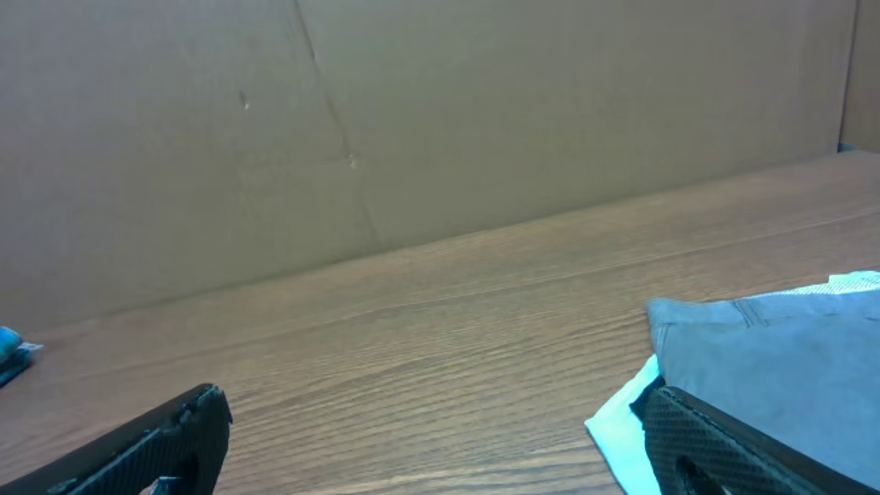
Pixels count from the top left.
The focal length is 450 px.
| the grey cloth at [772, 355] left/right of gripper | right |
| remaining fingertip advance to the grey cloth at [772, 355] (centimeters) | 18 |
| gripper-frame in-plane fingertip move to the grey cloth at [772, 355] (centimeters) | 24 to the right, 13 down |
